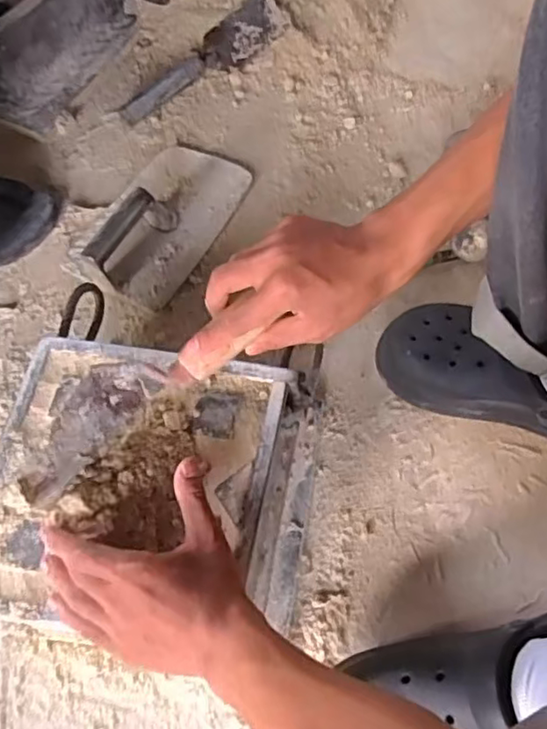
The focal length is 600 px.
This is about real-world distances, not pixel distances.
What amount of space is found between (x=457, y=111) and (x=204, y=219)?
1.340 ft

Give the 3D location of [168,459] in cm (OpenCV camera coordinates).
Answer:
(-8.0, 7.5, 49.7)

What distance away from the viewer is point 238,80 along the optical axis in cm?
86.1

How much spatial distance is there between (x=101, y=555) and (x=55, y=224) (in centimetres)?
48.2

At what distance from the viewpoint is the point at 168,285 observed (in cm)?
72.9

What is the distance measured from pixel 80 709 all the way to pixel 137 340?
0.366 metres

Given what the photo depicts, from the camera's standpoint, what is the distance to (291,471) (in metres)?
0.607

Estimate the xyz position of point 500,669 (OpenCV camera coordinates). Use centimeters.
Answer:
(16.8, 22.4, 42.9)

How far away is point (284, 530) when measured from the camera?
1.933 feet

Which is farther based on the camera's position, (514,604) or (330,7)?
(330,7)

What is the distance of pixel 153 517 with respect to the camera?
48.3 cm

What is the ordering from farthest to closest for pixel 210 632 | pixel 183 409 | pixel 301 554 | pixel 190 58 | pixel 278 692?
pixel 190 58
pixel 301 554
pixel 183 409
pixel 210 632
pixel 278 692

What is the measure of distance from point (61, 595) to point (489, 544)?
0.371 meters

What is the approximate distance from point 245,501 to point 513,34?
2.784 ft

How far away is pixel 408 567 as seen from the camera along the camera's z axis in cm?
56.8

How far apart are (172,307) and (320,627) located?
1.261 ft

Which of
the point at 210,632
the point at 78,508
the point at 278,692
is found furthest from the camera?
the point at 78,508

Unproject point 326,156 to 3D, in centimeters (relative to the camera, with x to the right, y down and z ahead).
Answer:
(7.5, -28.2, 81.1)

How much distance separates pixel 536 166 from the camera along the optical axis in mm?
320

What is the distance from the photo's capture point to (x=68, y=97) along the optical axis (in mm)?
863

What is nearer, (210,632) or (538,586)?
(210,632)

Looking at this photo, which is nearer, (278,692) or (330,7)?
(278,692)

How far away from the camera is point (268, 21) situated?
0.854 metres
